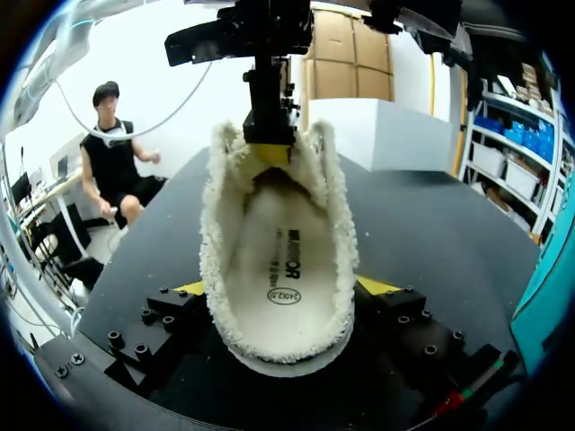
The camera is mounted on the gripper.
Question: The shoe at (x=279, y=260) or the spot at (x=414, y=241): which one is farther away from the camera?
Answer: The spot at (x=414, y=241).

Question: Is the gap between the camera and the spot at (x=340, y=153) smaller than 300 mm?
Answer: No.

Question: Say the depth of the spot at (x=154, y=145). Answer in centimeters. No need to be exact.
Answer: Approx. 125 cm.

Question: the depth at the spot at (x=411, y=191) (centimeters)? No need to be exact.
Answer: Approx. 26 cm.

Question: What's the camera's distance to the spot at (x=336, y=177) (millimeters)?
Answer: Approx. 110 mm.

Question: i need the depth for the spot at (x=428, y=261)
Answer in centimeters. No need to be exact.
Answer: Approx. 13 cm.

